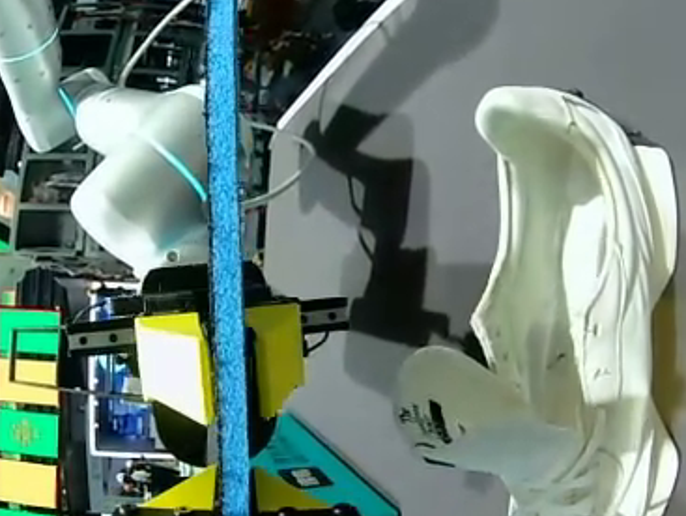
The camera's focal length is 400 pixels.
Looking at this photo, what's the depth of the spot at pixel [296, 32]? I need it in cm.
261.0cm
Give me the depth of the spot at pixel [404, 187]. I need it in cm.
44.1cm
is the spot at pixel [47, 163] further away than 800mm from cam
Yes
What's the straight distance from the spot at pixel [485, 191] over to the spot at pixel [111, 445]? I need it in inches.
269.9in
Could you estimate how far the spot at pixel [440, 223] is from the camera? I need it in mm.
382mm
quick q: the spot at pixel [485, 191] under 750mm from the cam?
Yes
